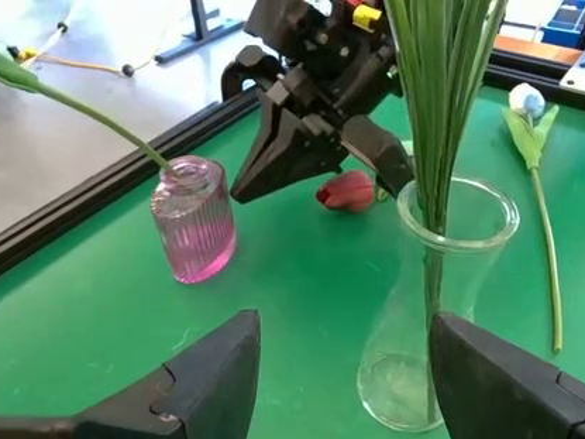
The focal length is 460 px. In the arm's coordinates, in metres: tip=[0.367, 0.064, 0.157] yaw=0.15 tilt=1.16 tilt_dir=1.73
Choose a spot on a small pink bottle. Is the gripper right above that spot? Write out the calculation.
Small pink bottle: at (191, 202)
Spot straight below the gripper: below the image
Offset right in the image ≈ -0.086 m
Offset up in the image ≈ 0.185 m
Image right, in the arm's axes = (cos(yaw), sin(yaw)) = (cos(0.15), sin(0.15)) = (0.989, 0.149)
Image up, in the arm's axes = (-sin(yaw), cos(yaw)) = (-0.149, 0.989)
Move = offset right * image right + offset up * image up = -0.086 * (0.989, 0.149) + 0.185 * (-0.149, 0.989) = (-0.113, 0.170) m
New position = tip + move = (0.367, 0.064) + (-0.113, 0.170) = (0.254, 0.234) m
Length of the move = sqrt((-0.113)^2 + 0.170^2) = 0.204 m
Lined up (within 0.02 m)? 0.204 >= 0.02, so no
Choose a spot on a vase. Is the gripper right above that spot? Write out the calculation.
Vase: at (454, 256)
Spot straight below the gripper: below the image
Offset right in the image ≈ 0.047 m
Offset up in the image ≈ 0.058 m
Image right, in the arm's axes = (cos(yaw), sin(yaw)) = (cos(0.15), sin(0.15)) = (0.989, 0.149)
Image up, in the arm's axes = (-sin(yaw), cos(yaw)) = (-0.149, 0.989)
Move = offset right * image right + offset up * image up = 0.047 * (0.989, 0.149) + 0.058 * (-0.149, 0.989) = (0.038, 0.064) m
New position = tip + move = (0.367, 0.064) + (0.038, 0.064) = (0.405, 0.128) m
Length of the move = sqrt(0.038^2 + 0.064^2) = 0.074 m
Lined up (within 0.02 m)? 0.074 >= 0.02, so no
